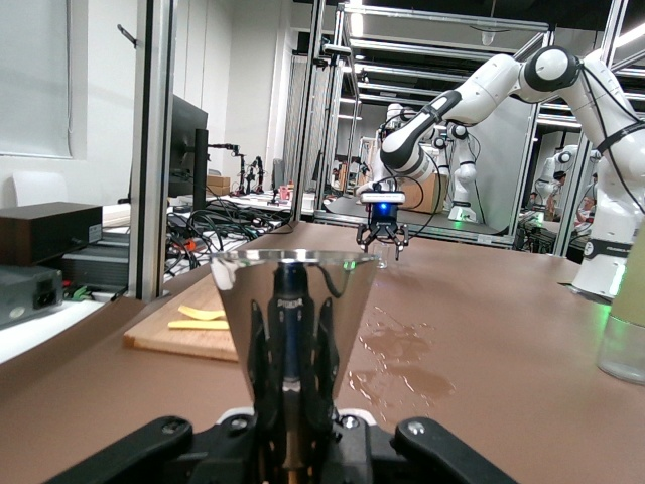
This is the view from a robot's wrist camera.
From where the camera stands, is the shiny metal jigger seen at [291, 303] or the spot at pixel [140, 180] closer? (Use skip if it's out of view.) the shiny metal jigger seen at [291, 303]
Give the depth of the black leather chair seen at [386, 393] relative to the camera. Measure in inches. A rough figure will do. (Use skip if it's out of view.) skip
